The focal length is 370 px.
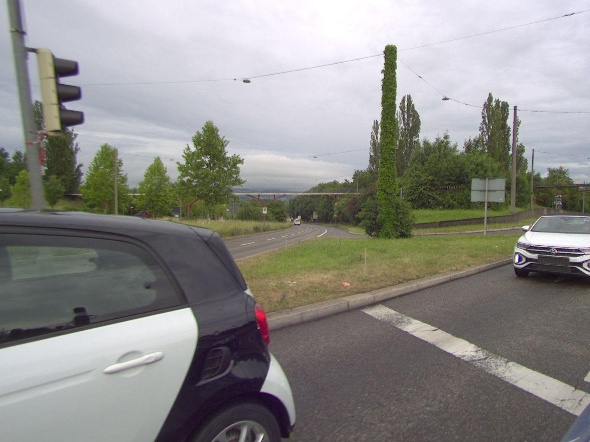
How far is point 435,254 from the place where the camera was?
38.3 ft

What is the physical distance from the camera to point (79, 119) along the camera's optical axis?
4221mm

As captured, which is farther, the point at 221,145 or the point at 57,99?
the point at 221,145

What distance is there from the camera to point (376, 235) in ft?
78.6

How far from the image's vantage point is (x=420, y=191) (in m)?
43.4

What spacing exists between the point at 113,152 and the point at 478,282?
6000 centimetres

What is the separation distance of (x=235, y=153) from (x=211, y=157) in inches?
107

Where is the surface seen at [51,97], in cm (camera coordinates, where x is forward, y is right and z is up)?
(410, -263, 129)

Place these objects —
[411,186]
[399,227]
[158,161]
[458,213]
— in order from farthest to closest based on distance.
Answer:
[158,161], [411,186], [458,213], [399,227]

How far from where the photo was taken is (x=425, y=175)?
43.0 m

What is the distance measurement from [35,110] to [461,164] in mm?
44493

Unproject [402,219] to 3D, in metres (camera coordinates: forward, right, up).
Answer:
(22.85, 6.76, 0.08)

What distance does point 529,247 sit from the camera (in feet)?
26.9

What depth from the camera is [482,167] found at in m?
42.0

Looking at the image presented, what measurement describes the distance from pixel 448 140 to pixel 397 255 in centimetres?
4316

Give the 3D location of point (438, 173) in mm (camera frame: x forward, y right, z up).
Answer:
(43474, 17251, 5453)

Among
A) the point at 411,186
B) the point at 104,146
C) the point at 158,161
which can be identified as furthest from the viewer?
the point at 158,161

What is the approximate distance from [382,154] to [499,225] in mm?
16765

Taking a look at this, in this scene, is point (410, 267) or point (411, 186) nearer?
point (410, 267)

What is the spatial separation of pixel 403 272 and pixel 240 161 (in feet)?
100

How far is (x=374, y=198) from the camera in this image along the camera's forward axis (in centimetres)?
2416

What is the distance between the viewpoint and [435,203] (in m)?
42.7

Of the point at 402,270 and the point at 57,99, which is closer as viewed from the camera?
the point at 57,99
